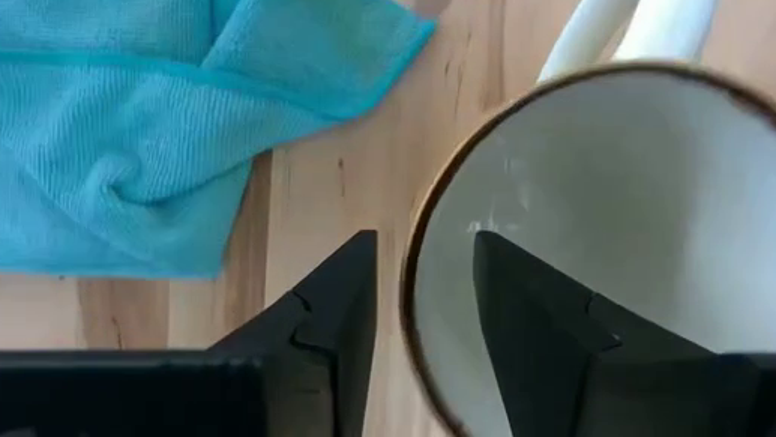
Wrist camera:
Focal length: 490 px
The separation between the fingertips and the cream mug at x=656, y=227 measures 6.1 cm.
